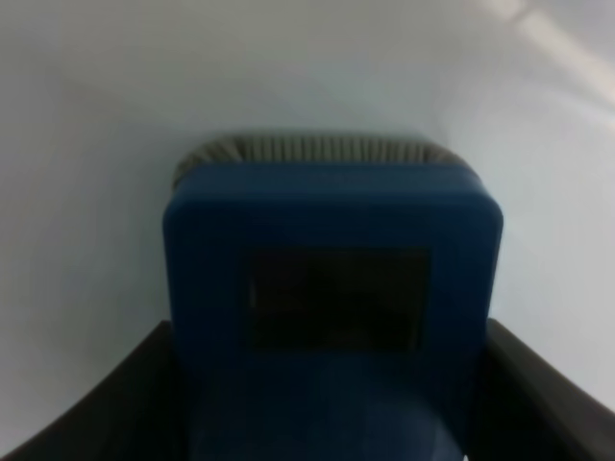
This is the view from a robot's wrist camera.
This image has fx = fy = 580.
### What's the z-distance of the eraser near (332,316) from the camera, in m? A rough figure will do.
0.10

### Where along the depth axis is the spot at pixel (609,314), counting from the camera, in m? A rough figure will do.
0.14

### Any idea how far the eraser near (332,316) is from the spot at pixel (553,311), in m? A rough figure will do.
0.06

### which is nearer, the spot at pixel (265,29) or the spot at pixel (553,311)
spot at pixel (265,29)

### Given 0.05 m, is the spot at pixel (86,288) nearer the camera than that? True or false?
false

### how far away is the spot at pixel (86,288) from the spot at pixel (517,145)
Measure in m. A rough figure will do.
0.09

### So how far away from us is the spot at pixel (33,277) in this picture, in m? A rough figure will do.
0.12

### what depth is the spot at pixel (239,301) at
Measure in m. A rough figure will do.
0.10

